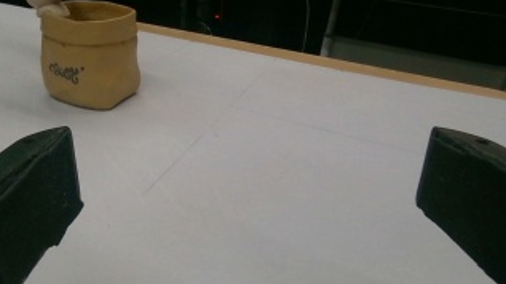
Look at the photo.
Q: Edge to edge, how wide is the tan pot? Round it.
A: About 3 in across.
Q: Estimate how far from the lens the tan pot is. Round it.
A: Its depth is about 11 in.
